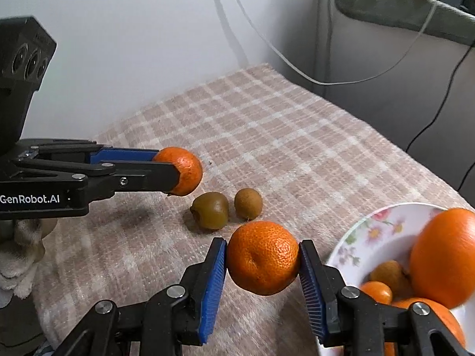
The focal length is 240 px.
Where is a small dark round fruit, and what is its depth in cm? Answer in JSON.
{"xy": [211, 208], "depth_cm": 19.8}
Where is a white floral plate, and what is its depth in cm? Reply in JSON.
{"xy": [382, 237], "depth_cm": 17.1}
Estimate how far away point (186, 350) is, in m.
0.137
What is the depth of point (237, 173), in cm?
25.2
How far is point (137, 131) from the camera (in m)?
0.306
